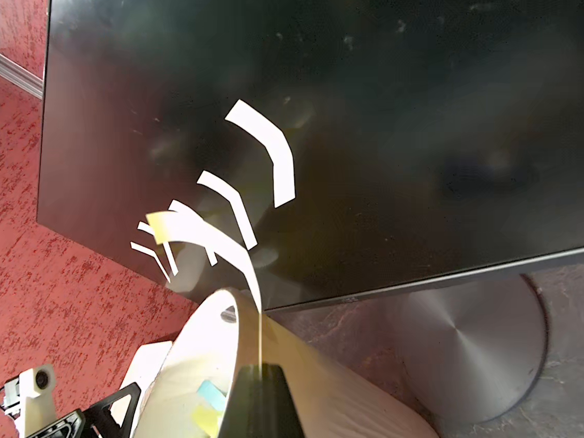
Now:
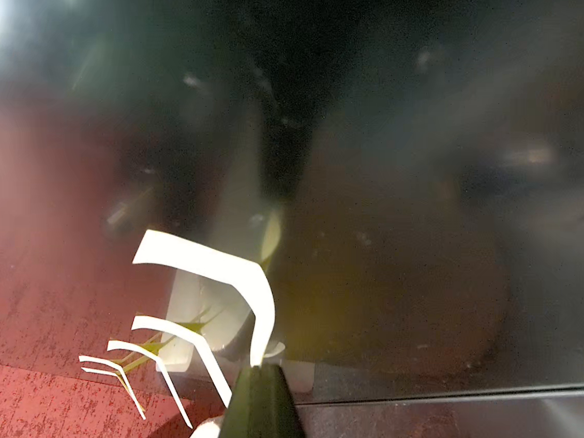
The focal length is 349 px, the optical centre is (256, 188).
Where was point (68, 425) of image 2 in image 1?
[88, 316]
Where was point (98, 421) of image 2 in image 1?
[111, 319]
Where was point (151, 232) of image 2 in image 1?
[239, 100]
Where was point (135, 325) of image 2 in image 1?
[198, 181]
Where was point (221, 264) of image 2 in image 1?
[264, 126]
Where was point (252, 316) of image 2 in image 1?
[269, 173]
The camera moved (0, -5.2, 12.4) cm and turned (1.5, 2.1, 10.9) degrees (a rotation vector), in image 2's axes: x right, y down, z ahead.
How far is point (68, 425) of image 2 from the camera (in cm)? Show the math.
In image 1: (88, 316)
Lens distortion: small, but non-square pixels can throw off triangulation
Depth by eye ≈ 66.5 cm
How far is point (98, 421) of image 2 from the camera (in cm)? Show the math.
In image 1: (111, 319)
Lens distortion: small, but non-square pixels can throw off triangulation
Depth by eye ≈ 68.5 cm
